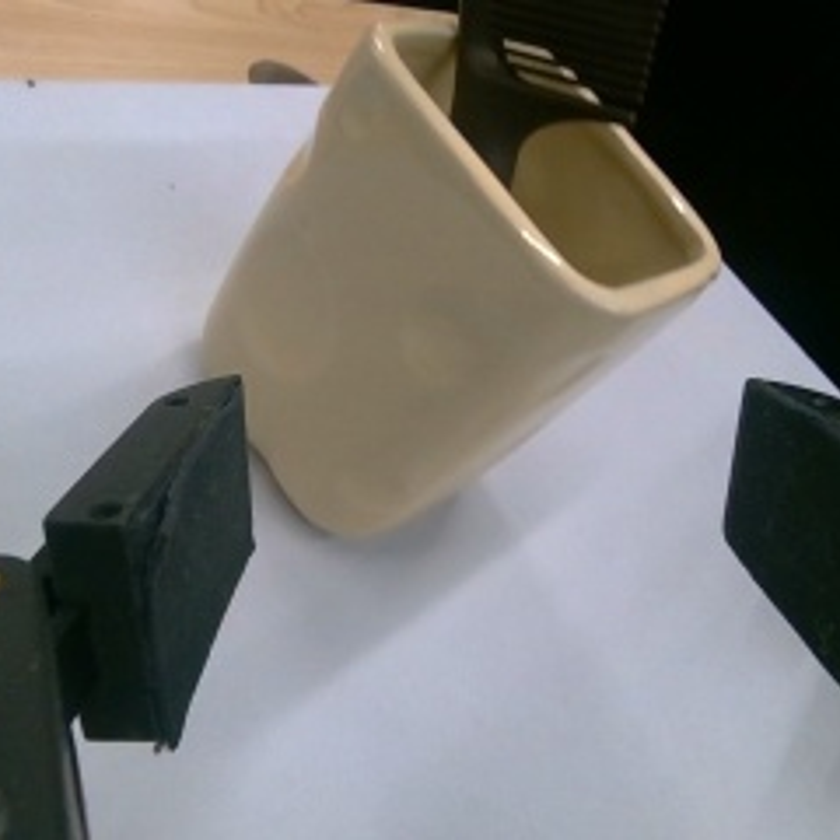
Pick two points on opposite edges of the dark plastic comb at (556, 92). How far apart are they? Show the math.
Actual size ≈ 4.3 cm
Edges: (456, 92), (642, 92)
Size in the image = 642 - 456 = 186 px
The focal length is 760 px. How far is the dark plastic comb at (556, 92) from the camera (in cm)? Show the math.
Depth = focal length × actual size / size in the image = 760 × 4.3 / 186 = 17.6 cm
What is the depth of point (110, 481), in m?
0.08
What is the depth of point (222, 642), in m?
0.19
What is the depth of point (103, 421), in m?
0.20
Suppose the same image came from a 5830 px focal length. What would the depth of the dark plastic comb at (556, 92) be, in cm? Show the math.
Depth = focal length × actual size / size in the image = 5830 × 4.3 / 186 = 134.8 cm
